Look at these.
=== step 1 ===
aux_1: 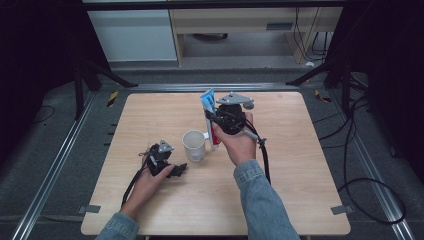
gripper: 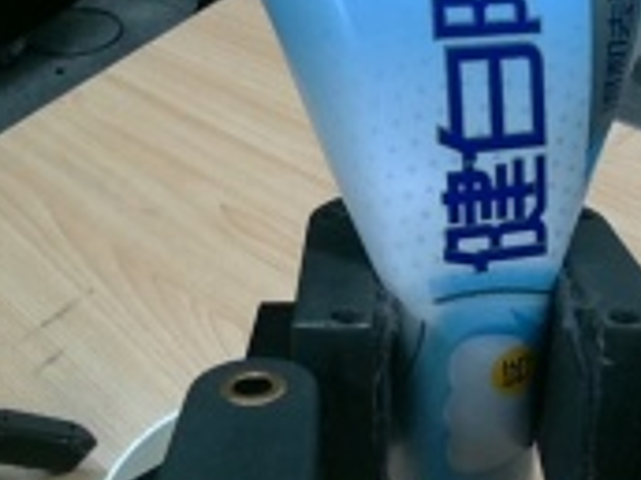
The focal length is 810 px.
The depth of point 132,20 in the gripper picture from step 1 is 179.6 centimeters.
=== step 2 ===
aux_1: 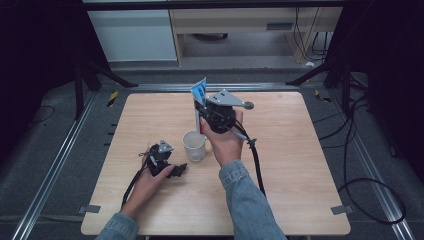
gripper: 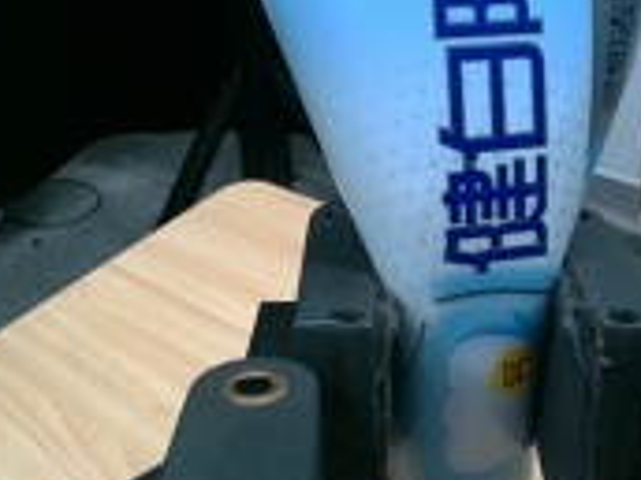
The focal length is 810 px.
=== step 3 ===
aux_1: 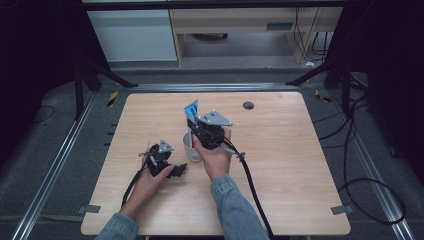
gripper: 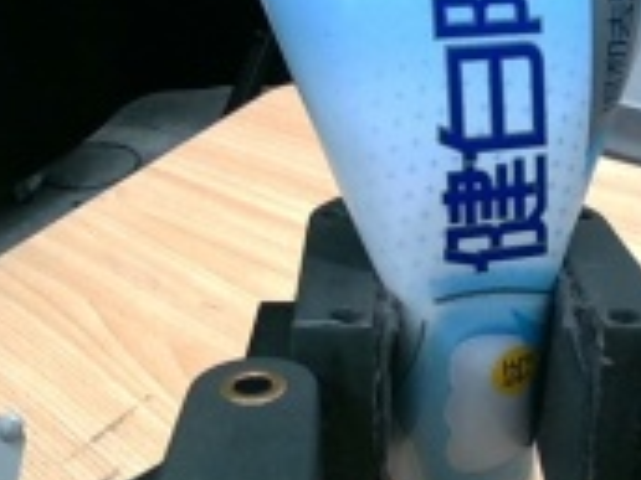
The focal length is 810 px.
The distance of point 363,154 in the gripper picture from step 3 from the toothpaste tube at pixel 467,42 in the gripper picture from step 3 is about 1.5 centimeters.
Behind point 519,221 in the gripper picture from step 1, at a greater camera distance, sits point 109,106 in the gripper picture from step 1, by 43.9 centimeters.
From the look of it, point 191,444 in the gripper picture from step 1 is 6.5 centimeters from the camera.
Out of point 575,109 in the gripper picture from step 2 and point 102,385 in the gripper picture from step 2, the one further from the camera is point 102,385 in the gripper picture from step 2.
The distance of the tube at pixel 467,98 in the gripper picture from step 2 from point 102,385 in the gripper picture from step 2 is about 42.0 centimeters.
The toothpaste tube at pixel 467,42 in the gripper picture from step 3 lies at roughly 7.2 centimeters from the camera.
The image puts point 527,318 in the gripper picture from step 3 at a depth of 8.3 centimeters.
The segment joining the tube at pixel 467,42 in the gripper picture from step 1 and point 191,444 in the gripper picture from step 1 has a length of 4.2 centimeters.
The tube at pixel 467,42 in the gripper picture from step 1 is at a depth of 7.2 centimeters.
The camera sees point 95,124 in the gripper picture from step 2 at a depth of 177.8 centimeters.
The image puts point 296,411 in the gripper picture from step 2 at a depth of 6.9 centimeters.
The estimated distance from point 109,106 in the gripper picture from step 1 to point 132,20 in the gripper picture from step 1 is 136.8 centimeters.
